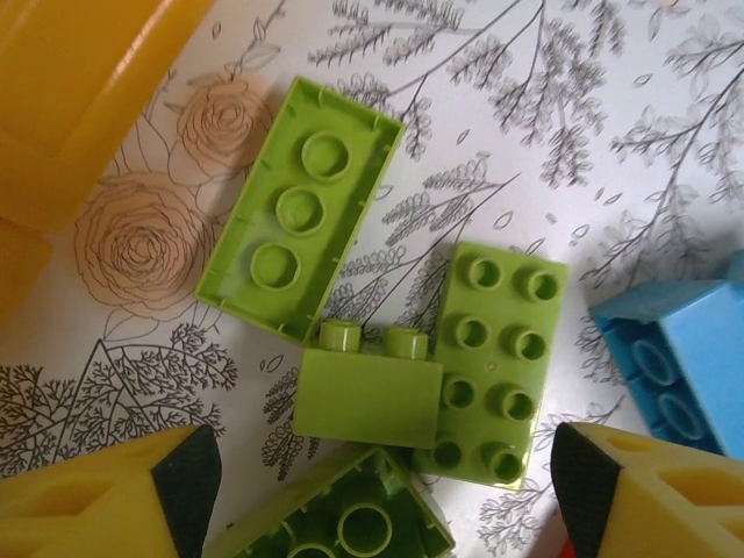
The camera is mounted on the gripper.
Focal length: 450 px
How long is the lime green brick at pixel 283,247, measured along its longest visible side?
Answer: The estimate for the length of the lime green brick at pixel 283,247 is 6.3 centimetres.
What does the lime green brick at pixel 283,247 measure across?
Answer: The lime green brick at pixel 283,247 has a width of 3.1 centimetres.
